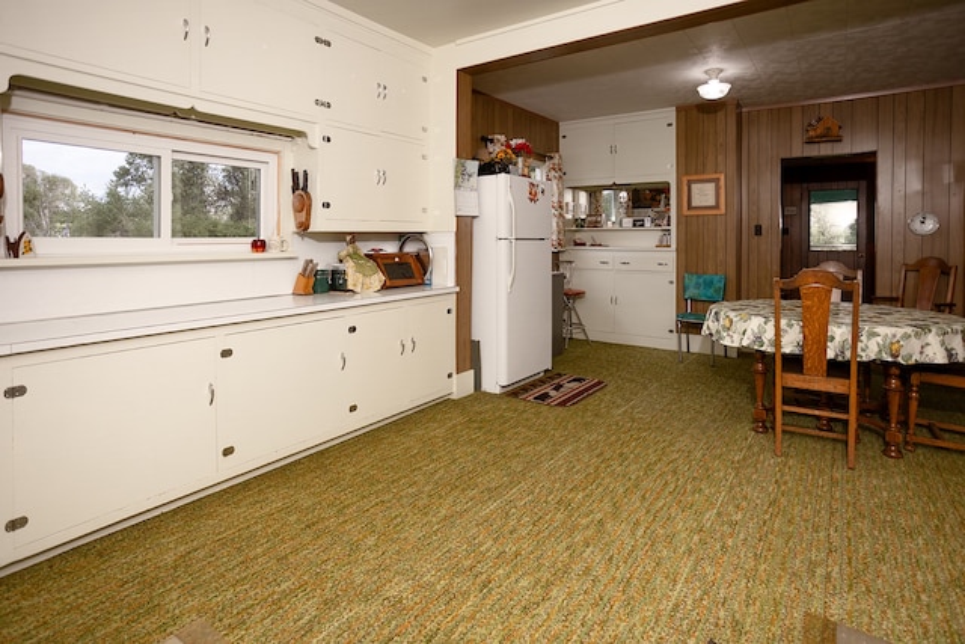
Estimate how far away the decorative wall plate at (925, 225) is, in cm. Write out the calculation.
Edge pixels: (907, 224), (940, 224)
Actual size ~ 32.7 cm
Size in pixels = 940 - 907 = 33 px
Focal length ~ 570 px
Depth = focal length * actual size / size in pixels = 570 * 32.7 / 33 = 564.8 cm
